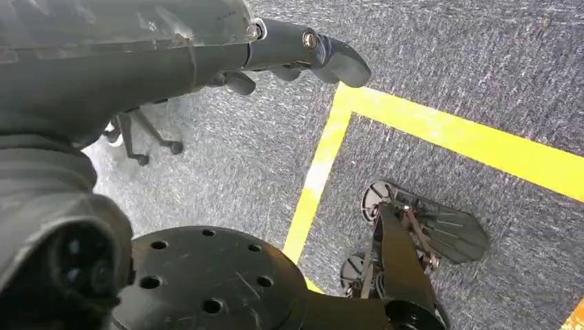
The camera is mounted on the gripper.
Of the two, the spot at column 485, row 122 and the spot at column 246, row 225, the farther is the spot at column 246, row 225.
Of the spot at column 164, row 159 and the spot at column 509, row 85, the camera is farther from the spot at column 164, row 159.
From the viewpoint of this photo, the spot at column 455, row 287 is 54.3 cm away.
